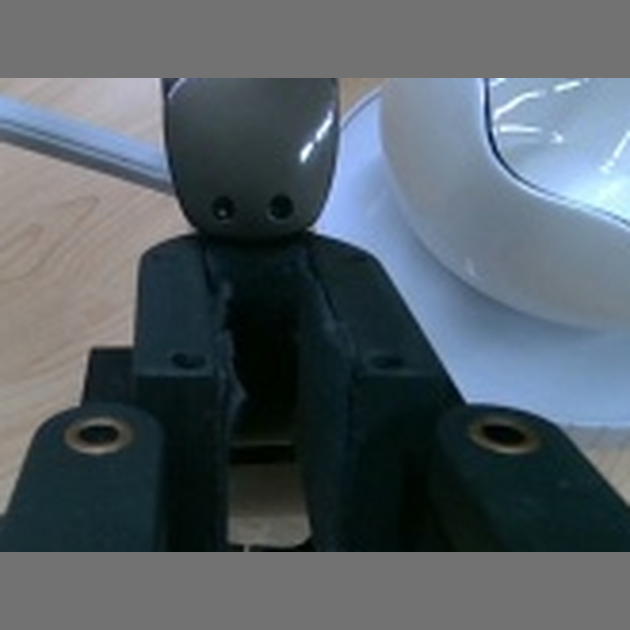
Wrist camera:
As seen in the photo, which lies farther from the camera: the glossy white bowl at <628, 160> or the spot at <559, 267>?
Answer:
the glossy white bowl at <628, 160>
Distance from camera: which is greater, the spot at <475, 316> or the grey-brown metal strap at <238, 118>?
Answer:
the spot at <475, 316>
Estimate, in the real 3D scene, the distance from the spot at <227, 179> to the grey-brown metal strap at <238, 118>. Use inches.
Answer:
around 0.3in
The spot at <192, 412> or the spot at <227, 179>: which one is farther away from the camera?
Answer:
the spot at <227, 179>
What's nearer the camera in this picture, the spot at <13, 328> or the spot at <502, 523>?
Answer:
the spot at <502, 523>
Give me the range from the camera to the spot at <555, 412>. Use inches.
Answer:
around 10.9in
